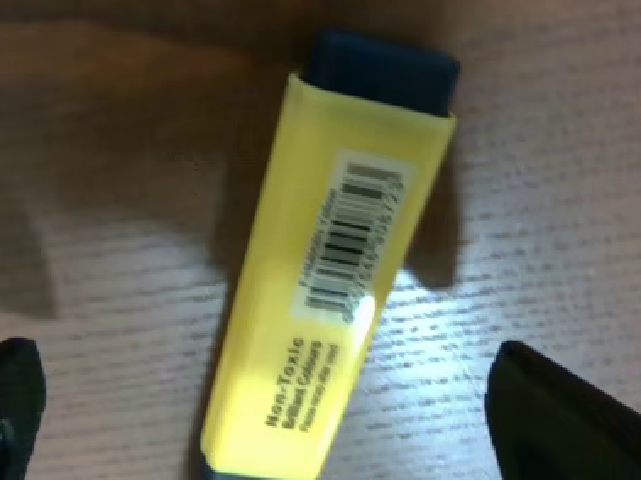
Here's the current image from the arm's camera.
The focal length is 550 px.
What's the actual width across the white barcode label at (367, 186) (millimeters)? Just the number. 11
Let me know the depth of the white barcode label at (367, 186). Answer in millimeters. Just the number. 81
